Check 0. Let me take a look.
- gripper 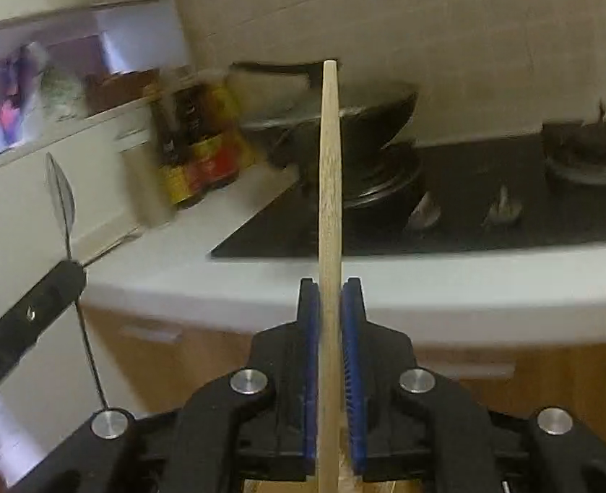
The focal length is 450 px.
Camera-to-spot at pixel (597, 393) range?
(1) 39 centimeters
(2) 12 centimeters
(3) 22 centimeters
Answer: (1) 39 centimeters
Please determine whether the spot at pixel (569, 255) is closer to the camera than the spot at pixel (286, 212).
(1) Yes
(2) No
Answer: (1) Yes
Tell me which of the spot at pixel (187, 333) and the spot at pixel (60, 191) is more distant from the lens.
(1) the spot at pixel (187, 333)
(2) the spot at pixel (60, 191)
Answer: (2) the spot at pixel (60, 191)
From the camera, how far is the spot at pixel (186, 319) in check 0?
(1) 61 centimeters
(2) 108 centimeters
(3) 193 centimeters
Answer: (1) 61 centimeters
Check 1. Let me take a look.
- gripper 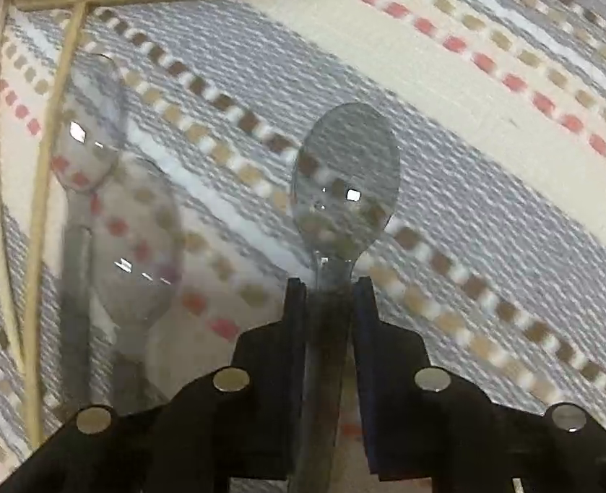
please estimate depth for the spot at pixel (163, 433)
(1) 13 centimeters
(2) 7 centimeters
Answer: (2) 7 centimeters
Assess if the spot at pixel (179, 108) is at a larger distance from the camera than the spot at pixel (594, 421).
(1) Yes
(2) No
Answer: (1) Yes
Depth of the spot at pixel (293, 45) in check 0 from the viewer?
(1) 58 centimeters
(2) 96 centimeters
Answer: (2) 96 centimeters
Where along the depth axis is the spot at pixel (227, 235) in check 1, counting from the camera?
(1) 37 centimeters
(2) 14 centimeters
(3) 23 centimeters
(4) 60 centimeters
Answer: (2) 14 centimeters
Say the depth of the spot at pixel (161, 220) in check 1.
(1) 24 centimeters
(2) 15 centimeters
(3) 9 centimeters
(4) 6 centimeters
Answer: (2) 15 centimeters
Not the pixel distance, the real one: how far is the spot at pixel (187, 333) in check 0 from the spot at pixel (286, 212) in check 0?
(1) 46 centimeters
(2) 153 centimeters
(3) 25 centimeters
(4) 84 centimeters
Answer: (3) 25 centimeters
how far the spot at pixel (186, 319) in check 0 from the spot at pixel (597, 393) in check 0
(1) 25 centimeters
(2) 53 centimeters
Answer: (2) 53 centimeters
